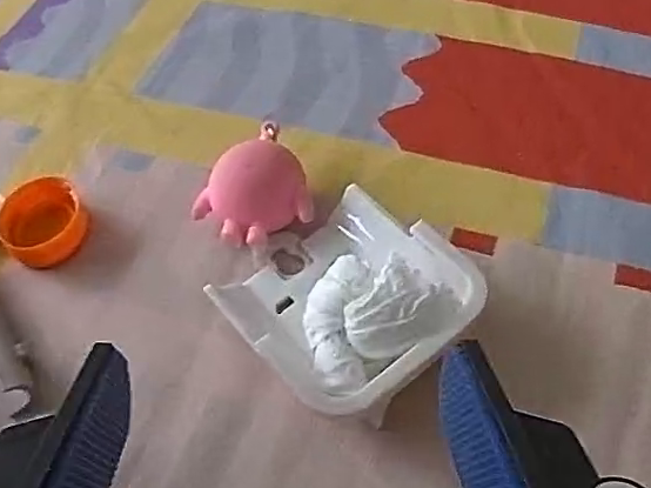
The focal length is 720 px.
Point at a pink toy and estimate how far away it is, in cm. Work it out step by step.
Position in the image: (256, 182)
Edge pixels: (223, 153), (273, 232)
Size in the image = √((273 - 223)² + (232 - 153)²) = 93 px
Physical size ≈ 2.8 cm
Depth = focal length · physical size / size in the image = 720 · 2.8 / 93 = 21.7 cm
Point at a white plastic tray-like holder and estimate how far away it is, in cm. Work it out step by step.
Position in the image: (263, 305)
Edge pixels: (277, 371), (425, 223)
Size in the image = √((425 - 277)² + (371 - 223)²) = 209 px
Physical size ≈ 5.4 cm
Depth = focal length · physical size / size in the image = 720 · 5.4 / 209 = 18.6 cm
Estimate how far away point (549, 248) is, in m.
0.204
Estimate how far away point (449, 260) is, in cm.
18.0
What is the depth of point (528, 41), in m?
0.264
